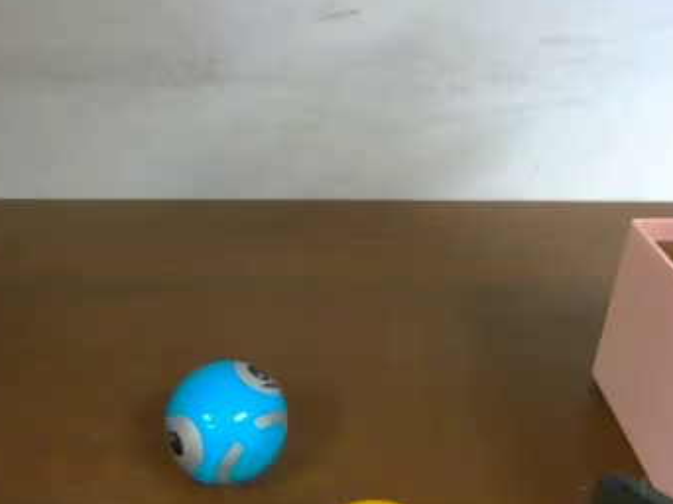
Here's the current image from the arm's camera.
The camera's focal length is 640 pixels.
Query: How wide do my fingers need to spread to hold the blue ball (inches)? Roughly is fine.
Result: 2 inches
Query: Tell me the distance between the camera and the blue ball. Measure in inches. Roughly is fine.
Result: 12 inches
